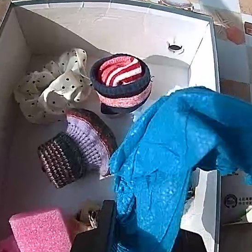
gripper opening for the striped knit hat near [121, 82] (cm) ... 5.5
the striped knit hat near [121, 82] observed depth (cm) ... 26.1
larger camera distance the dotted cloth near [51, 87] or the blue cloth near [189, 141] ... dotted cloth
